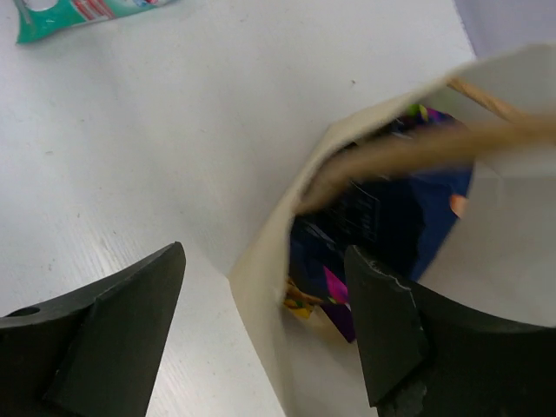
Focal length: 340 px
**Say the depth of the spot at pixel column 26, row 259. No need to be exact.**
~33 centimeters

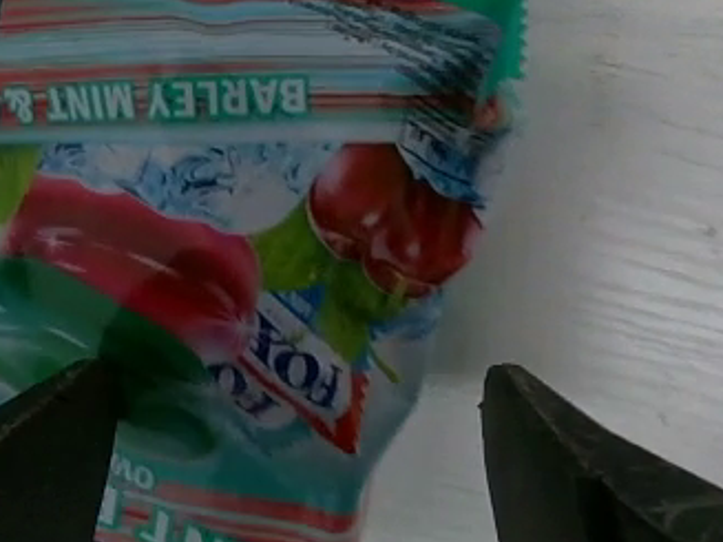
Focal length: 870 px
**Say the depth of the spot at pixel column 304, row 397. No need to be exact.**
~14 centimeters

